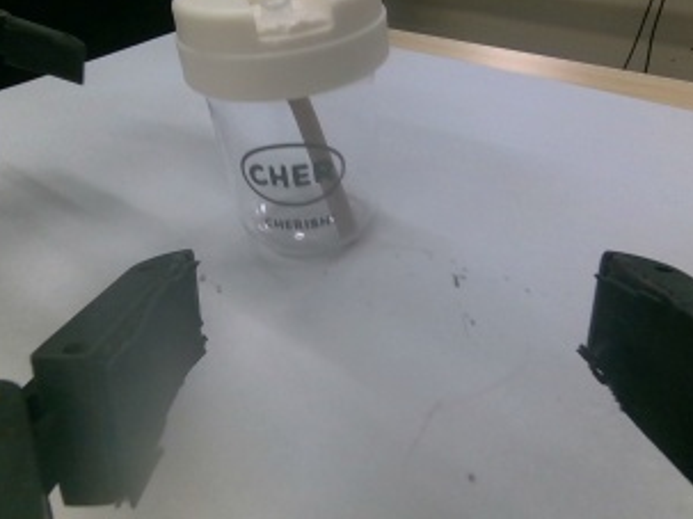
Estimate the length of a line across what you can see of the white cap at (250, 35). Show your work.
Real size ≈ 7.5 cm
Opposite edges: (177, 35), (385, 35)
Size in pixels = 385 - 177 = 208 px
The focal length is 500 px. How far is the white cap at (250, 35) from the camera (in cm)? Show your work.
Distance = focal length · real size / size in pixels = 500 · 7.5 / 208 = 18.0 cm
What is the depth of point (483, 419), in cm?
16.9
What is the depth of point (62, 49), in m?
0.260
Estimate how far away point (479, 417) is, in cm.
17.0
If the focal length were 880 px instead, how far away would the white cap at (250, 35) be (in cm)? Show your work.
Distance = focal length · real size / size in pixels = 880 · 7.5 / 208 = 31.7 cm
